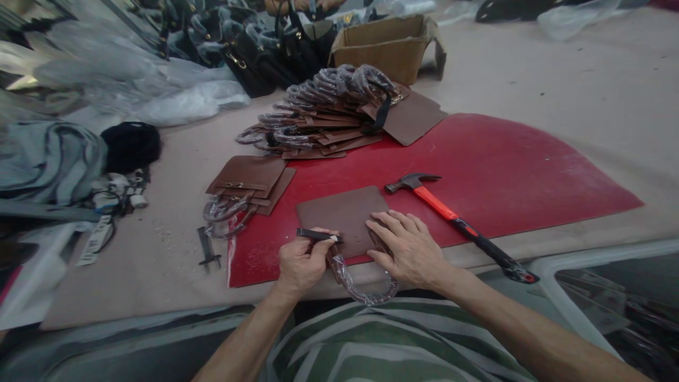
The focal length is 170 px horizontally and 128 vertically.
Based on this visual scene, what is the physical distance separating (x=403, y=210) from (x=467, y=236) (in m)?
0.115

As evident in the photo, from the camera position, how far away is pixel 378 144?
0.427 metres

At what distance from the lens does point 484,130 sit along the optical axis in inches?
15.75

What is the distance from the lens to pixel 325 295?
0.303 meters

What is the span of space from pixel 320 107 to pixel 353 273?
56.6 centimetres

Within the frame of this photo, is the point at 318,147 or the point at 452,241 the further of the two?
the point at 318,147

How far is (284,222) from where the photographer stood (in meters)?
0.363

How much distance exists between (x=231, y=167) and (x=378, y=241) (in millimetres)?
458

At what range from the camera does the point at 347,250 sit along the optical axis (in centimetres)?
30.6

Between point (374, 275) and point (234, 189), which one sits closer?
point (374, 275)

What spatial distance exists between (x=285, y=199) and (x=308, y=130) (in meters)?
0.246

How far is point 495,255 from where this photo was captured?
266 mm

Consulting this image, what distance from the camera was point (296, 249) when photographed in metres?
0.245

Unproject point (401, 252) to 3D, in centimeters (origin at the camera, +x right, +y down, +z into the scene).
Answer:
(10.6, 12.4, 25.8)

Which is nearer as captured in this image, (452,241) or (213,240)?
(452,241)

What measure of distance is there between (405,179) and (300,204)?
235 millimetres

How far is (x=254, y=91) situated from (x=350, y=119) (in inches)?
19.18

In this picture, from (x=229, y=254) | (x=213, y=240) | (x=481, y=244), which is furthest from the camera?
(x=213, y=240)

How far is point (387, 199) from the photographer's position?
34.9cm

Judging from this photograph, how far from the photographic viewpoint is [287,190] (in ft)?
1.330

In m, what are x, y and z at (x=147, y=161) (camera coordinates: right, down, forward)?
(-0.654, -0.143, 0.597)

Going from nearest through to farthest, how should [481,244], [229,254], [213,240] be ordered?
[481,244] → [229,254] → [213,240]

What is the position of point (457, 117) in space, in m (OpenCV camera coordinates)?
(0.324, -0.256, 0.435)
